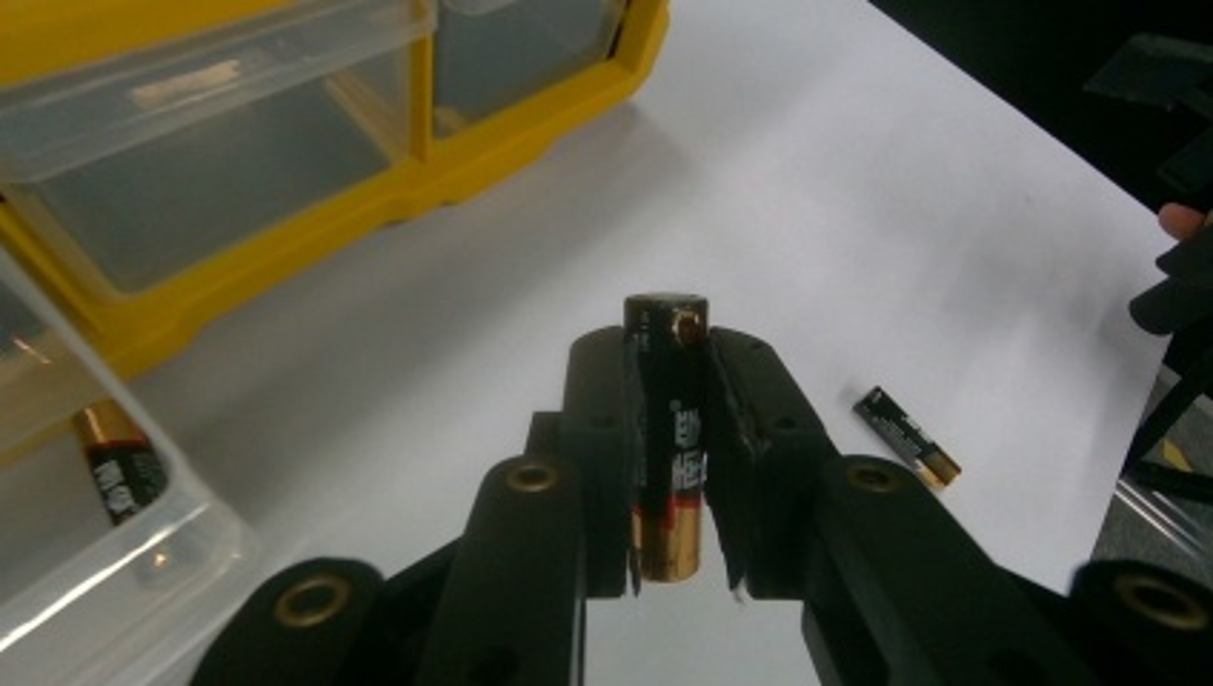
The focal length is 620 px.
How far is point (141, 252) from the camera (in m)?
0.181
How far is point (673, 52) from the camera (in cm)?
36.3
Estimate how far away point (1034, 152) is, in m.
0.418
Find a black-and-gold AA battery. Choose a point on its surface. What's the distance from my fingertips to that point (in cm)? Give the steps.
Where the fingertips would meet: at (659, 384), depth ~ 11.4 cm
Black-and-gold AA battery: at (662, 315), depth ~ 8.8 cm
Forward = object depth - fingertip depth = 8.8 - 11.4 = -2.6 cm
Right of the fingertips ~ -0.2 cm
Down from the fingertips ~ -1.1 cm
Straight-line distance = sqrt(forward**2 + right**2 + down**2) = sqrt((-2.6)**2 + (-0.2)**2 + (-1.1)**2) = 2.8 cm
